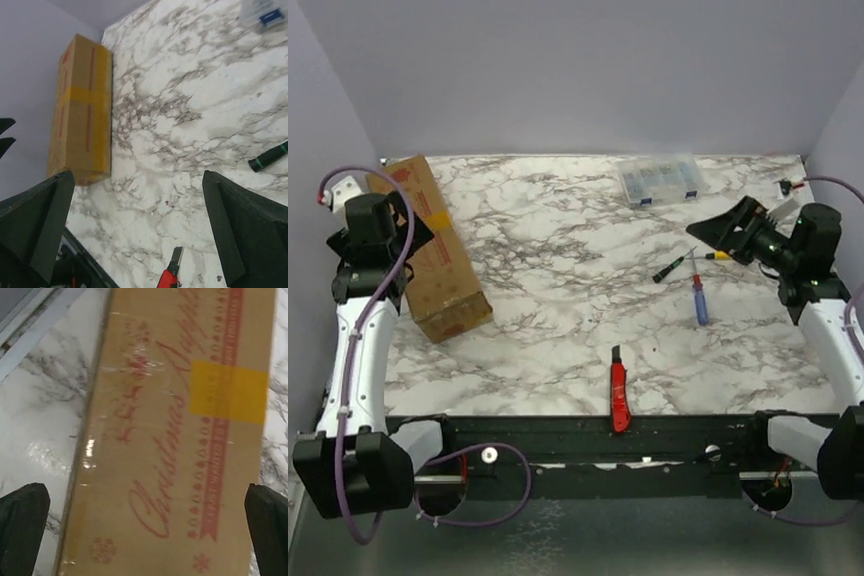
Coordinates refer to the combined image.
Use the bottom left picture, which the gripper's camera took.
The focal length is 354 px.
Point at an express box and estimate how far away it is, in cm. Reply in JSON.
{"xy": [168, 569], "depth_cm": 24.4}
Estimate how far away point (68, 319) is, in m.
0.384
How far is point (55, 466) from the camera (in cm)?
35.7
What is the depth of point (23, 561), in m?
0.126
